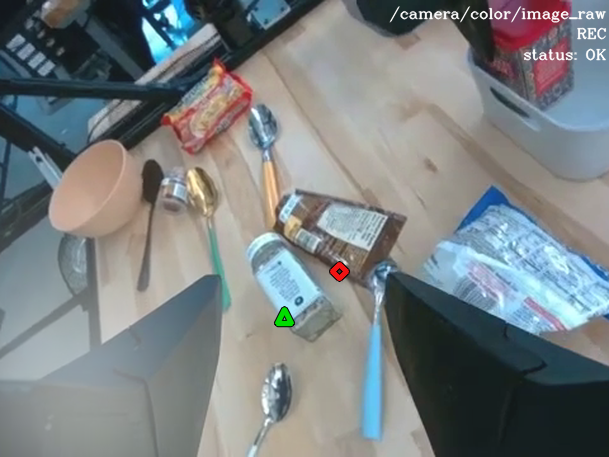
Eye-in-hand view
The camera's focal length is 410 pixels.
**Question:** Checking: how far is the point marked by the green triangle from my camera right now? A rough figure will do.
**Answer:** around 37 centimeters

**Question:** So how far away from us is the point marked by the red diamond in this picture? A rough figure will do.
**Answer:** around 41 centimeters

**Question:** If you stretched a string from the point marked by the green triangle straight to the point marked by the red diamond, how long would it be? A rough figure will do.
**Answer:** around 7 centimeters

